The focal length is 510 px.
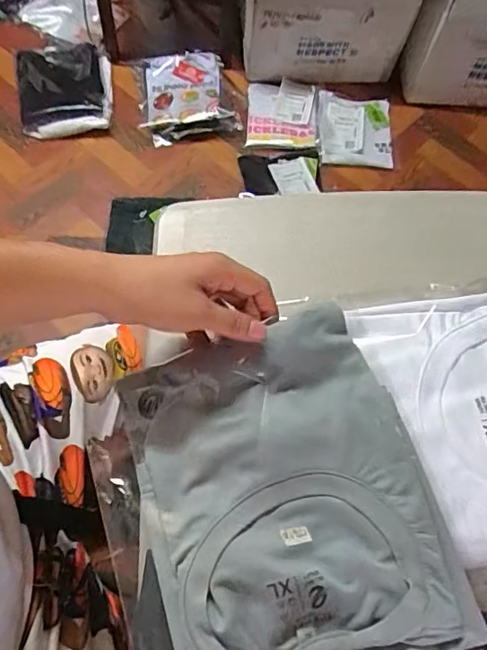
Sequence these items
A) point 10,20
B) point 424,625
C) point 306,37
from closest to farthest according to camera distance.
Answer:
point 424,625 → point 306,37 → point 10,20

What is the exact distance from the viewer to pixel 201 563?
33.8 centimetres

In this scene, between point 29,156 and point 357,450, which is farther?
point 29,156

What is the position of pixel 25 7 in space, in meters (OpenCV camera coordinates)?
(-0.700, -1.012, 1.662)

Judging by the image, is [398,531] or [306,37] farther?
[306,37]

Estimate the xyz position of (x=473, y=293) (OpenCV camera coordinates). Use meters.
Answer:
(0.205, -0.027, 0.461)

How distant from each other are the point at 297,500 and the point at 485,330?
22.3 cm

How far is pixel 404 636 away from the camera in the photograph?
0.324 metres

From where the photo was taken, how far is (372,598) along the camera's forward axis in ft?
1.091

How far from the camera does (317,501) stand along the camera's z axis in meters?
0.358

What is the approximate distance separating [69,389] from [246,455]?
0.257m

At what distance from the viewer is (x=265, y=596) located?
324mm

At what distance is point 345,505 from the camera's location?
357mm

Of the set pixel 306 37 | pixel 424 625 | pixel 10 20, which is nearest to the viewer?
pixel 424 625

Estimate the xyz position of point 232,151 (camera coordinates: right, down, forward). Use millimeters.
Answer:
(-31, -479, 1437)

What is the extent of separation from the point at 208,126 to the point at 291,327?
3.837 ft

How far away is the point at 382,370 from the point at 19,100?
1.566 m

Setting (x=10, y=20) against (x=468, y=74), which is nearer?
(x=468, y=74)

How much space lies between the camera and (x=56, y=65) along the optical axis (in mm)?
1479

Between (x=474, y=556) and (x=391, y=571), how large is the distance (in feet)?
0.242

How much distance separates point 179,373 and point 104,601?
0.310 metres

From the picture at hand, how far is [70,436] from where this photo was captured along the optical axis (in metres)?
0.528

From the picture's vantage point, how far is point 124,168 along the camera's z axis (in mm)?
1469
